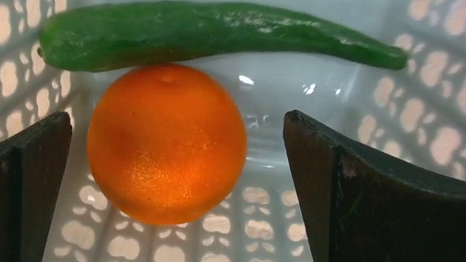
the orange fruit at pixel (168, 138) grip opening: 72 millimeters
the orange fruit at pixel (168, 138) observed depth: 149 millimeters
